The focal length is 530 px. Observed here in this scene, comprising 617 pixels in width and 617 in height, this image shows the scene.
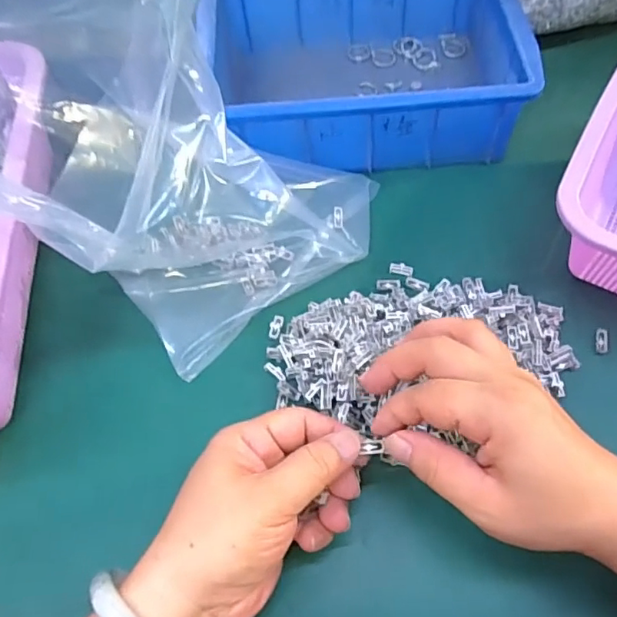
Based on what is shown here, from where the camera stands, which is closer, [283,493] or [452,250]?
[283,493]

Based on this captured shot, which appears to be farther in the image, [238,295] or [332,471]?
[238,295]

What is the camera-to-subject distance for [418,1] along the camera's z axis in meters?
0.469

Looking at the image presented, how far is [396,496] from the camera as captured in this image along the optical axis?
291mm

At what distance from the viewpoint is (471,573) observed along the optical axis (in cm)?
26.5

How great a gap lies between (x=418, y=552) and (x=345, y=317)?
0.480ft

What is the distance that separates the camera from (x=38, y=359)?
36.1 centimetres

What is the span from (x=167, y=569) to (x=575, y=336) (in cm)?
27.6

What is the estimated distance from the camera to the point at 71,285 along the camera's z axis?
387 millimetres

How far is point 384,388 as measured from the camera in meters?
0.266

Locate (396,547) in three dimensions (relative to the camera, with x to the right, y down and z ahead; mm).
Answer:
(48, 130, 279)

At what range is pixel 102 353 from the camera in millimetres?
360

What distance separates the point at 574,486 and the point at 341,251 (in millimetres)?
216

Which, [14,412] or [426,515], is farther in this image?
[14,412]

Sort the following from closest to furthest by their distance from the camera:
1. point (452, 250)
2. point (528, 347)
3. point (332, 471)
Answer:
point (332, 471) < point (528, 347) < point (452, 250)

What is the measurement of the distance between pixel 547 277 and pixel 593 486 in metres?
0.181

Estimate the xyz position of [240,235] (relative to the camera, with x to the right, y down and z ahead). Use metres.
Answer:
(-0.049, -0.053, 0.392)

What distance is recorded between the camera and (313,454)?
0.781ft

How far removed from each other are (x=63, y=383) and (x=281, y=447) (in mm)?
176

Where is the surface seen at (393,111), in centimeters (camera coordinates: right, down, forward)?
(6.0, -13.9, 37.7)

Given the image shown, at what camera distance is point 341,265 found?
0.374 metres

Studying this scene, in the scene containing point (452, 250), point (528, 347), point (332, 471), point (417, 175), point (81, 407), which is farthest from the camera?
point (417, 175)

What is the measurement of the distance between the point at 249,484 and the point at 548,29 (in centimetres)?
46.5
